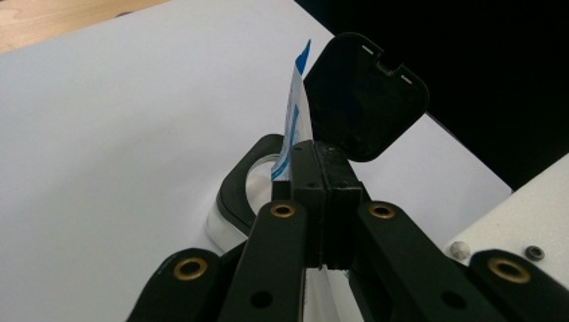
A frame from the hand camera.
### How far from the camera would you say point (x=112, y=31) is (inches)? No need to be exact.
12 inches, roughly.

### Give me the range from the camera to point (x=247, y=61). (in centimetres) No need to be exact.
The depth is 36 centimetres.

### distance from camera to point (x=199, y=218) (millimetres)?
Somewhere near 246 millimetres.

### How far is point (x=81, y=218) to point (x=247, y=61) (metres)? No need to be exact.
Around 0.24 metres.

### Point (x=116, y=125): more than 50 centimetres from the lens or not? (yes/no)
no

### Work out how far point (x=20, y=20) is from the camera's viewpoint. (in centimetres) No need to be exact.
I'd estimate 30 centimetres.

